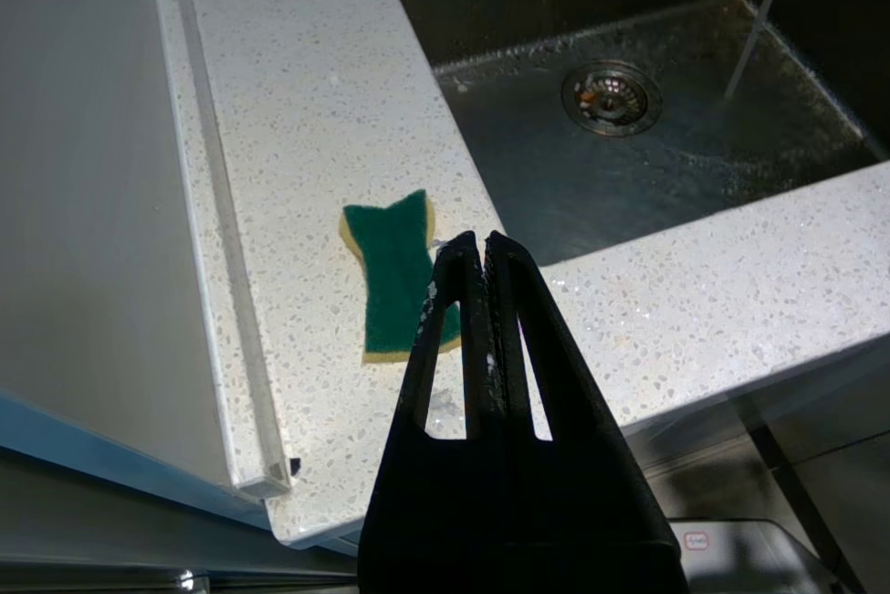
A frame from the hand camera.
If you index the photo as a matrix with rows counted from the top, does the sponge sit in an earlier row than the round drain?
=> No
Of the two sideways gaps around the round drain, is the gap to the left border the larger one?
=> Yes
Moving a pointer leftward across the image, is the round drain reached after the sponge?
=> No
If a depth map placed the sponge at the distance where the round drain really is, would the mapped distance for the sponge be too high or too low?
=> Too high
